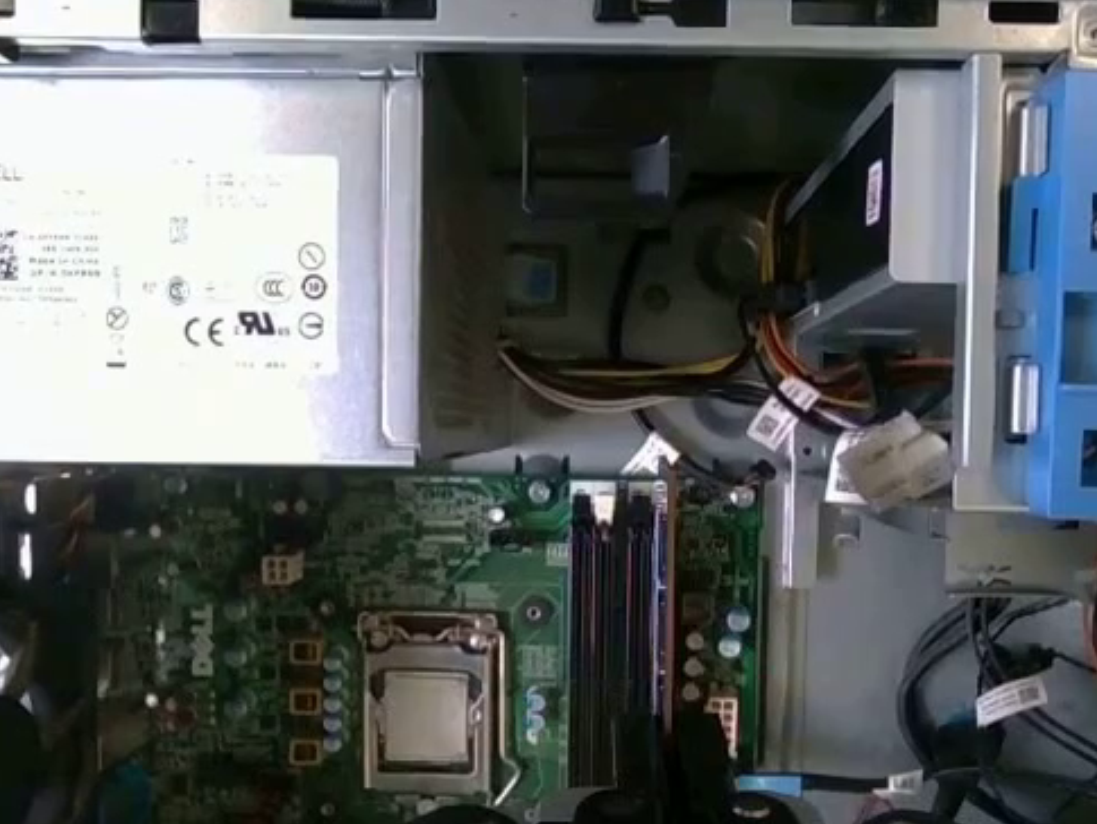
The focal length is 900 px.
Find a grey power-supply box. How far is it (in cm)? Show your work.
Position in the image: (166, 263)
Endpoints: (187, 71), (187, 462)
Size in the image = 462 - 71 = 391 px
Actual size ≈ 7.7 cm
Distance from the camera = focal length · actual size / size in the image = 900 · 7.7 / 391 = 17.7 cm
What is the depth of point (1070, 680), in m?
0.333
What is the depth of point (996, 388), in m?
0.173
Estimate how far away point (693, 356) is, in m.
0.325
